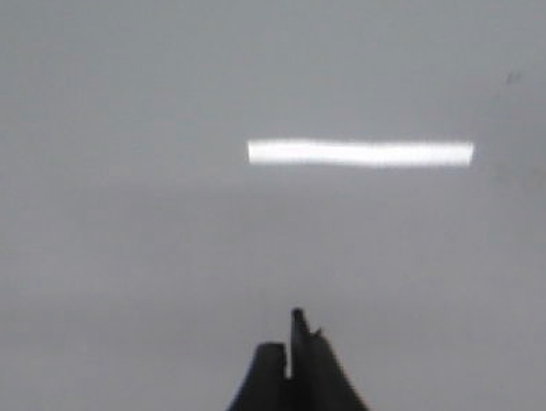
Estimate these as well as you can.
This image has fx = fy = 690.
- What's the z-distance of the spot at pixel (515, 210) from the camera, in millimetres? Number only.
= 372
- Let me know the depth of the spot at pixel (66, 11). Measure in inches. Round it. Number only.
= 15
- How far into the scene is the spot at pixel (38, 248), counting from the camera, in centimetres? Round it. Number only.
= 38
